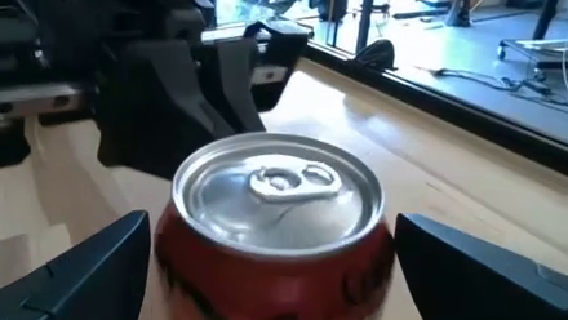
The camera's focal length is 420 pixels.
Q: Depth of the point at (x=547, y=96) from the viewer in cm? Tell me briefly.
A: Around 291.1 centimeters.
Q: Of the point at (x=473, y=27) and the point at (x=538, y=43), which is a longer way from the camera? Tell me briefly.
A: Probably the point at (x=473, y=27).
Q: how far is it the point at (x=265, y=221) to the point at (x=57, y=151)
Measure in cm. Tell me briefly.
A: About 32.1 centimeters, straight-line.
Q: Estimate the distance between the camera and the point at (x=57, y=151). Measure in cm. Tell me briefly.
A: I'd say 34.8 centimeters.
Q: How far do you reckon the point at (x=547, y=96) is from the point at (x=538, y=43) in cm? Tell me briefly.
A: They're about 65.2 centimeters apart.
Q: Give me the depth of the point at (x=66, y=266). Measure in cm. Tell me briefly.
A: Maybe 6.9 centimeters.
Q: How far does the camera sit from the point at (x=227, y=190) in cm? Tell me briefly.
A: 10.0 centimeters.
